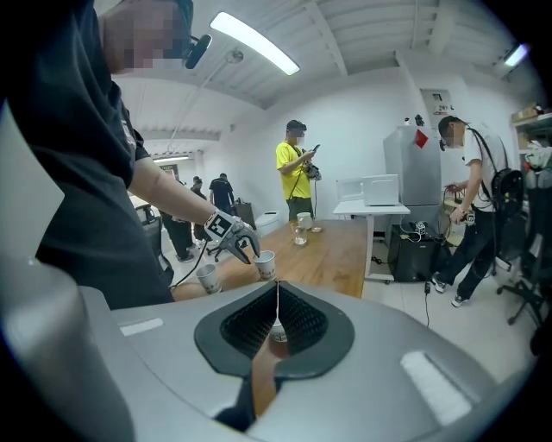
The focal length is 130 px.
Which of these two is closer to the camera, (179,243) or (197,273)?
(197,273)

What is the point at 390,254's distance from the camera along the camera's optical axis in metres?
1.19

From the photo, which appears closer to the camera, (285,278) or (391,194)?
(285,278)

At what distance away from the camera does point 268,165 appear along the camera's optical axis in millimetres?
2720

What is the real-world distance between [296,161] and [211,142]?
136.22 inches

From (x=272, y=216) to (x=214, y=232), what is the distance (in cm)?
218.8

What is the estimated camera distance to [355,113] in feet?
4.89

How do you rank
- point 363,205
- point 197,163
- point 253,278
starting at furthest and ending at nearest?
1. point 197,163
2. point 363,205
3. point 253,278

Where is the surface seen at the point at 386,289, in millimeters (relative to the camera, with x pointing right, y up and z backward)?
(1032, -697, -945)

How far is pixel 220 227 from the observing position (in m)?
0.35

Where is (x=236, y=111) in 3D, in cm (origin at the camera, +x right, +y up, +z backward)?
(-96.4, 240.1, -243.9)

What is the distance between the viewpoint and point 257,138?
8.748 ft

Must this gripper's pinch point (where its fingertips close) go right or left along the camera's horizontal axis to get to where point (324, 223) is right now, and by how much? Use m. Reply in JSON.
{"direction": "right", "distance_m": 0.332}

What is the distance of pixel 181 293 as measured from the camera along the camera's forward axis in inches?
15.11

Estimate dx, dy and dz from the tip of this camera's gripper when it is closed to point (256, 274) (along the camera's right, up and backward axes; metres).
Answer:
(-0.079, -0.168, -0.370)

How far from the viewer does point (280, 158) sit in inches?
50.99

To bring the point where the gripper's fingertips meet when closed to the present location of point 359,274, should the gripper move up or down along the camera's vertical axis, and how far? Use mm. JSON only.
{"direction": "down", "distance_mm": 130}

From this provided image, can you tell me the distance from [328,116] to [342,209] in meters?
1.70

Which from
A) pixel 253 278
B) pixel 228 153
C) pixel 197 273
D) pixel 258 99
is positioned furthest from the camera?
pixel 228 153

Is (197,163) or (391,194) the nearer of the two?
(391,194)

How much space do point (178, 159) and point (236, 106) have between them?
8.500 ft

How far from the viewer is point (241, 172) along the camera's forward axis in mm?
3241

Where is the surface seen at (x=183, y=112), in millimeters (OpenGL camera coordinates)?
(-1921, 2094, -1851)

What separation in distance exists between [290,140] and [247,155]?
6.443 feet

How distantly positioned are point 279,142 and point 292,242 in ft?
7.71

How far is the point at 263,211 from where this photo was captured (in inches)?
126.07

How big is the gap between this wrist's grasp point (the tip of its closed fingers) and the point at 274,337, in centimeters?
24.2
